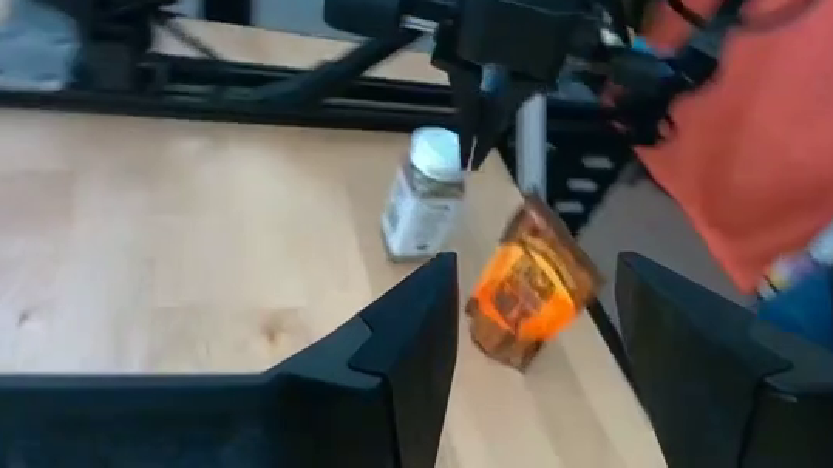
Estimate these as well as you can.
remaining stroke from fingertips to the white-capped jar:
24 cm
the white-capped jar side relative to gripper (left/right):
left
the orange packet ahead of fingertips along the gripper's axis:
21 cm
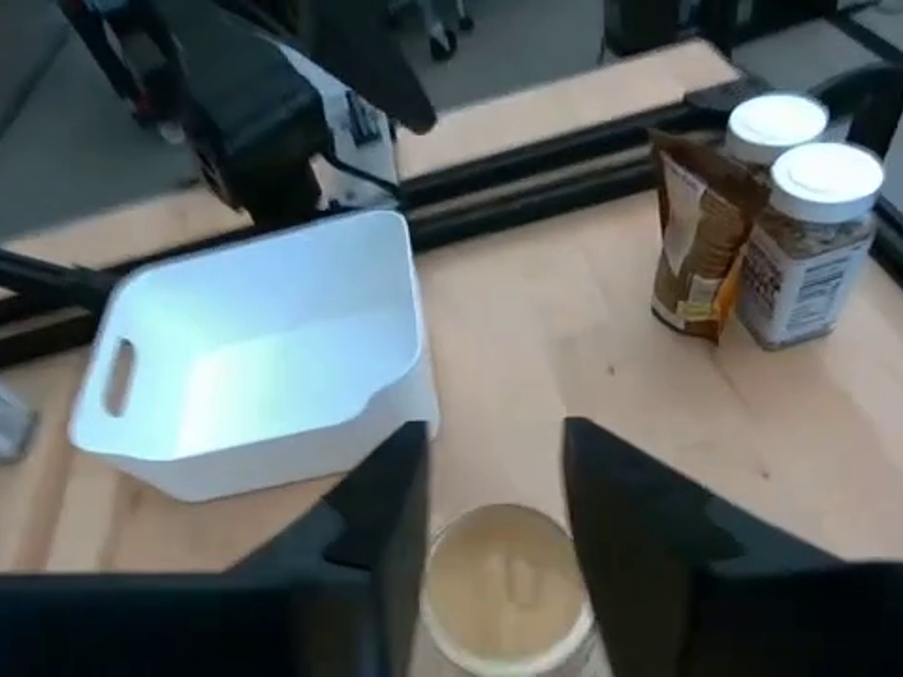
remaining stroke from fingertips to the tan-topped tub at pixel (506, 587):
6 cm
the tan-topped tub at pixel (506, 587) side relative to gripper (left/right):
right
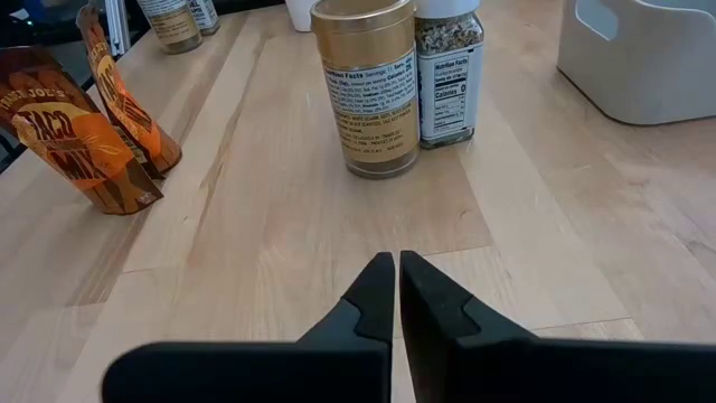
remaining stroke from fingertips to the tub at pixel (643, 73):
15 cm
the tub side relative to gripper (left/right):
right
